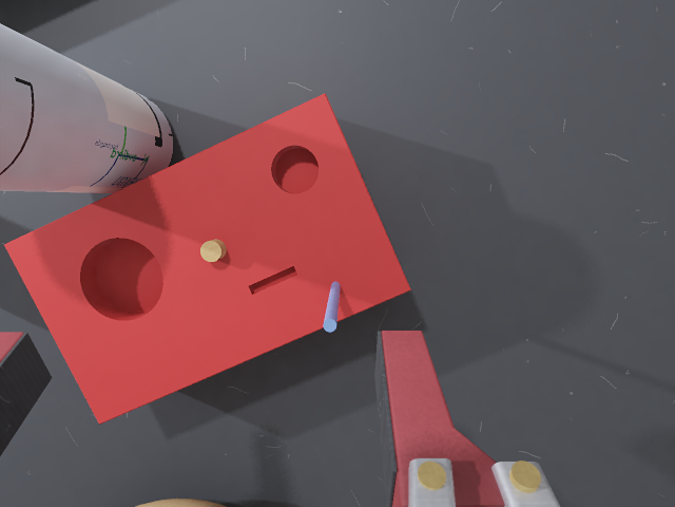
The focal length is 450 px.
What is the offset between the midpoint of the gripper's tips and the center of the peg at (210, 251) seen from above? ~0.03 m.
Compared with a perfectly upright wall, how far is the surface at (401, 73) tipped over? ~90 deg.
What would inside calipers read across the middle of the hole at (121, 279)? ~0.04 m.
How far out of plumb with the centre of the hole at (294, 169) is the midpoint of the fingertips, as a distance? ~0.05 m.
